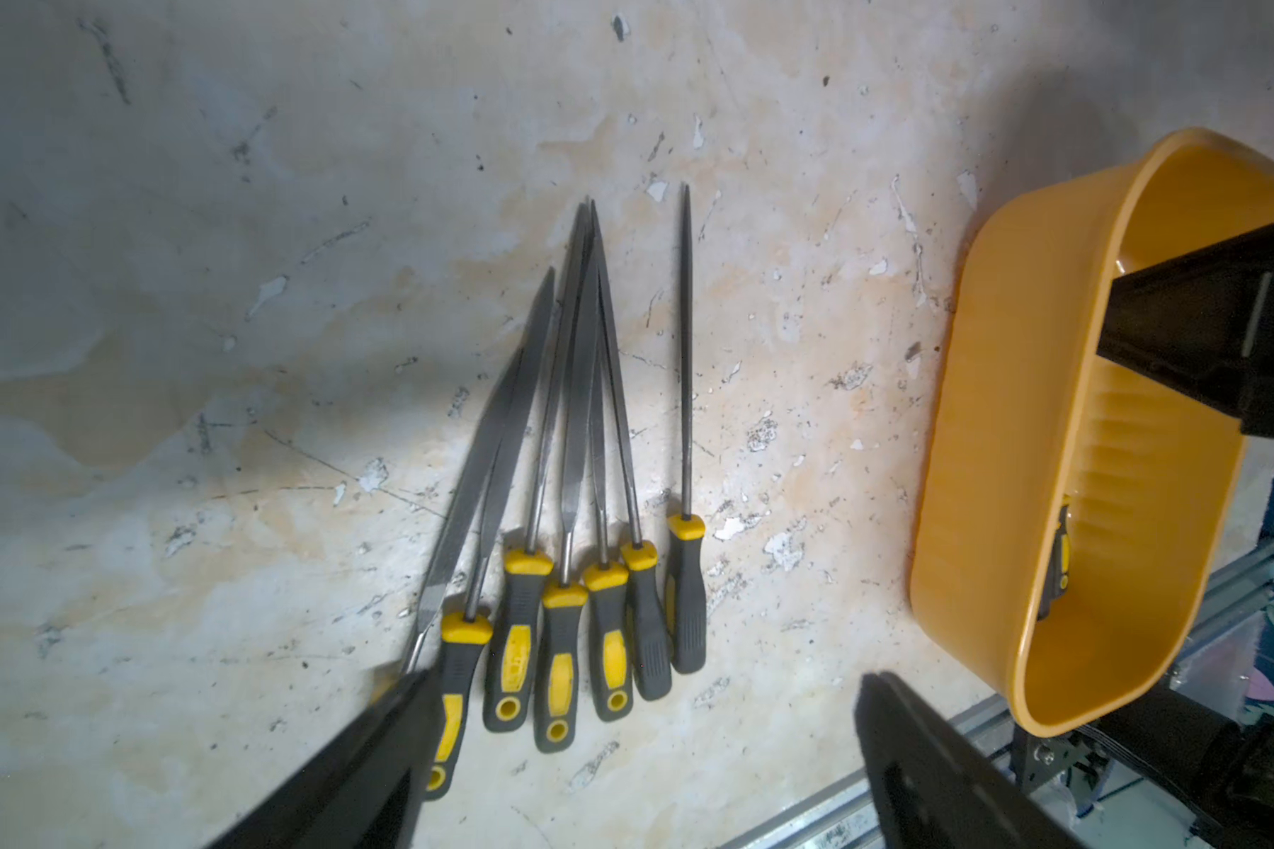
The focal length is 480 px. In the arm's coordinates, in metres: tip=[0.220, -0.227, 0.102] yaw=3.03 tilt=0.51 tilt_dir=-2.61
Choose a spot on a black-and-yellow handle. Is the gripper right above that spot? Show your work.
Black-and-yellow handle: pixel (526, 568)
Where the gripper would land: (564, 535)
Gap right in the image ≈ -0.014 m
Gap up in the image ≈ -0.008 m
Image right, in the arm's axes = (cos(yaw), sin(yaw)) = (cos(3.03), sin(3.03)) = (-0.994, 0.111)
Image up, in the arm's axes = (-sin(yaw), cos(yaw)) = (-0.111, -0.994)
Move = gap right · image right + gap up · image up = -0.014 · (-0.994, 0.111) + (-0.008) · (-0.111, -0.994) = (0.015, 0.006) m
Target = tip + move = (0.220, -0.227) + (0.015, 0.006) = (0.235, -0.221) m
Length of the move = √(0.015² + 0.006²) = 0.016 m
Lined up (within 0.02 m)? 0.016 < 0.02, so yes
